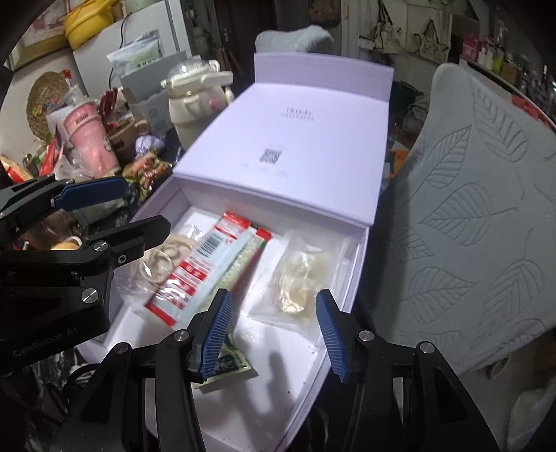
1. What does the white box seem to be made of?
Cardboard
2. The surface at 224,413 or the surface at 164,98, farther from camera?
surface at 164,98
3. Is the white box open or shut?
Open
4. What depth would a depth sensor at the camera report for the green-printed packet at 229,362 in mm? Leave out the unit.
151
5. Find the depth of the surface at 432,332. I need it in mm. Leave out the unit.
270
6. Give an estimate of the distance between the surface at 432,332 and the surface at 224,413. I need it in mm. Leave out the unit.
347
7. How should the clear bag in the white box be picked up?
Pinch it gently from above
